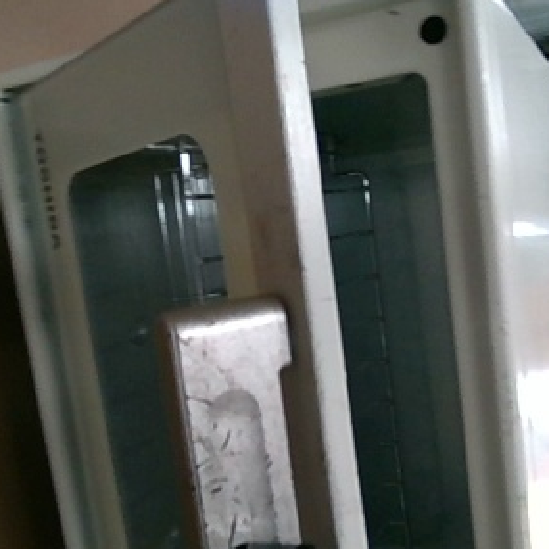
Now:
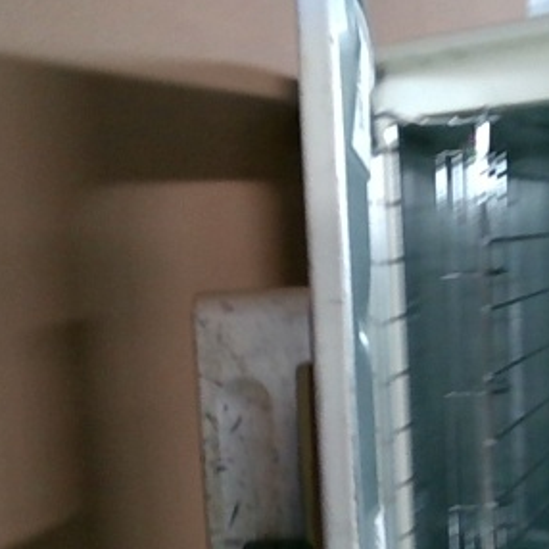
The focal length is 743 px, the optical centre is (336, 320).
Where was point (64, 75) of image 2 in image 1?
out of view
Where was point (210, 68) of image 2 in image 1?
out of view
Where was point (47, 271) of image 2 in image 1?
out of view
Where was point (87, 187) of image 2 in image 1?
out of view
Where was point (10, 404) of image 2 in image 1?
out of view
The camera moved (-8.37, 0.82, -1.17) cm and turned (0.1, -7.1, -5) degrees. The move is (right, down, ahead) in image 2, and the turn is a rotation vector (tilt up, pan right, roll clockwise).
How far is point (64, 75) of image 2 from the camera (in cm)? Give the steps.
In image 1: out of view, so can't triangulate
Estimated depth ≈ 21.3 cm
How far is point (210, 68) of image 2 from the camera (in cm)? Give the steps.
In image 1: out of view, so can't triangulate
Estimated depth ≈ 27.0 cm
